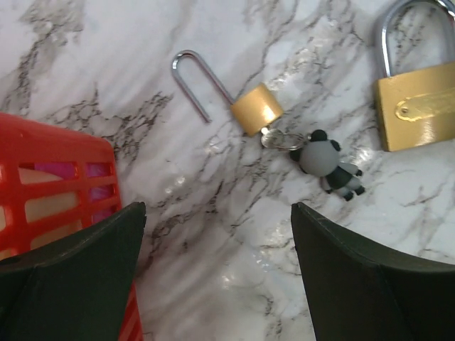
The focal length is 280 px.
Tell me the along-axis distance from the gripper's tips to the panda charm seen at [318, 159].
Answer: 4.5 cm more.
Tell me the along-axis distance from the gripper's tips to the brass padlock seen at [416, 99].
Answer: 7.3 cm more.
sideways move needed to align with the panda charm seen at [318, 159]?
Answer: That's 6.5 cm right.
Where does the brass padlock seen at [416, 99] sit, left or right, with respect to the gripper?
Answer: right
